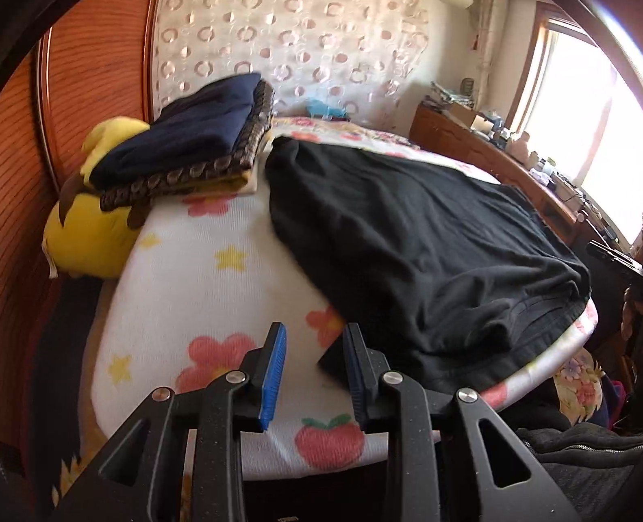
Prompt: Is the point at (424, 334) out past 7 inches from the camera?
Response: no

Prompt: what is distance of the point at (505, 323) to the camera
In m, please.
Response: Close to 0.14 metres.

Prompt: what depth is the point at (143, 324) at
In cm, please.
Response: That's 12 centimetres.

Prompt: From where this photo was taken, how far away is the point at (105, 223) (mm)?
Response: The depth is 285 millimetres.

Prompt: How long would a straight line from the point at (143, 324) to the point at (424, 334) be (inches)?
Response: ~7 inches

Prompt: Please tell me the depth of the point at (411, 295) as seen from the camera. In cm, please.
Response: Looks like 14 centimetres.

